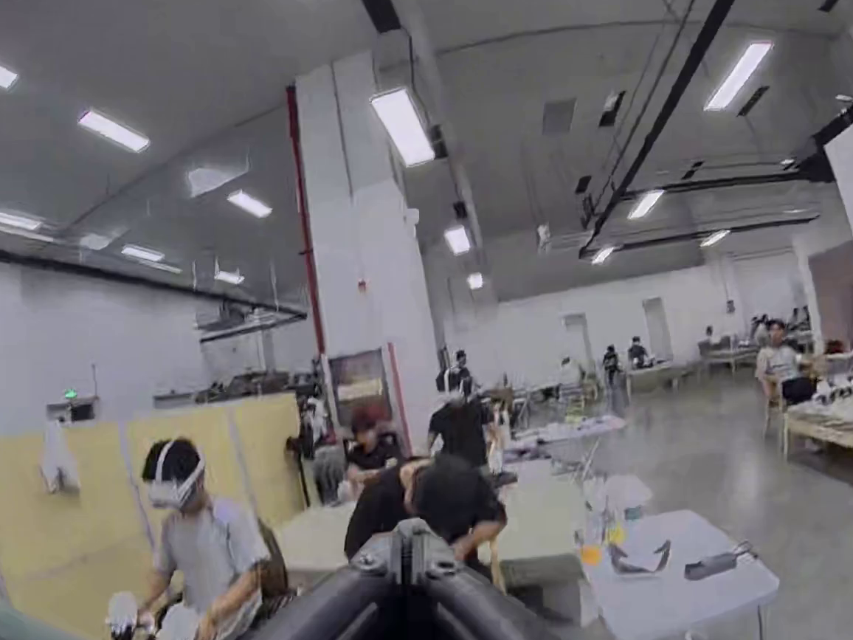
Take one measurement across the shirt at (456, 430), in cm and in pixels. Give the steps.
Actual span: about 42.0 cm
Edges: (429, 428), (484, 433)
Span in pixels = sqrt((484 - 429)^2 + (433 - 428)^2) = 55 px
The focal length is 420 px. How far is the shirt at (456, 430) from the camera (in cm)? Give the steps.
Depth = focal length * actual span / span in pixels = 420 * 42.0 / 55 = 320.7 cm
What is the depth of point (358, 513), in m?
1.52
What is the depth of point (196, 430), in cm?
259.3
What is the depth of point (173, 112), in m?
4.42
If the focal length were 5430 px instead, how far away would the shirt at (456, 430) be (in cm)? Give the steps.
Depth = focal length * actual span / span in pixels = 5430 * 42.0 / 55 = 4146.5 cm
